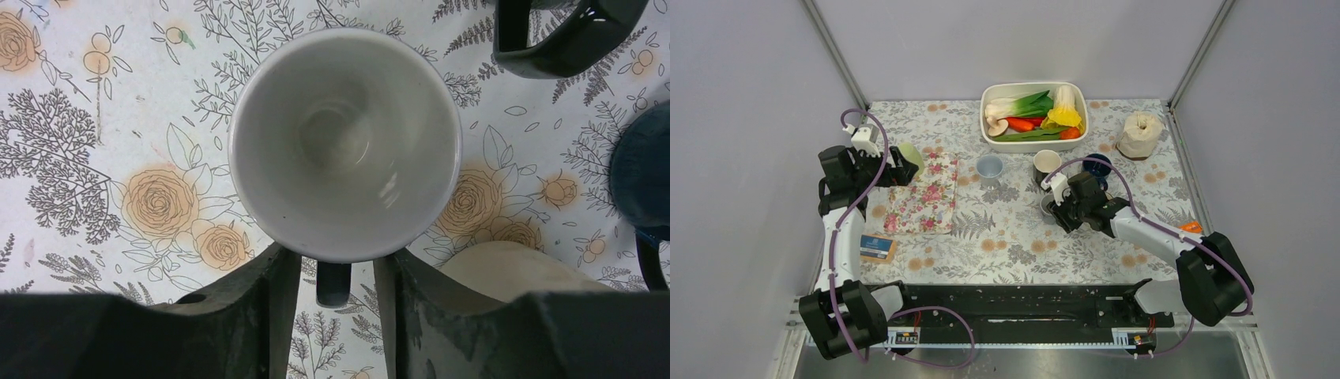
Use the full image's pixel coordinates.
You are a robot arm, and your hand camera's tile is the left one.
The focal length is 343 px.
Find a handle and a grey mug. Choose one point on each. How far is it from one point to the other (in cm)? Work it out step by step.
Handle: at (333, 290), depth ≈ 13.5 cm
Grey mug: at (345, 147), depth ≈ 16.0 cm
Offset in the image plane ≈ 6.0 cm
Depth offset = 16.0 - 13.5 = 2.5 cm
Total distance = √(offset in the image plane² + depth offset²) = √(6.0² + 2.5²) = 6.5 cm
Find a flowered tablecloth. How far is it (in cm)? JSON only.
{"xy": [95, 119], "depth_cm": 17.7}
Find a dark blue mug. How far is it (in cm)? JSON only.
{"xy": [644, 166], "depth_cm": 17.4}
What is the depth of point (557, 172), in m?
0.20
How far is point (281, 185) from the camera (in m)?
0.12
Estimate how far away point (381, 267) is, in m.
0.12
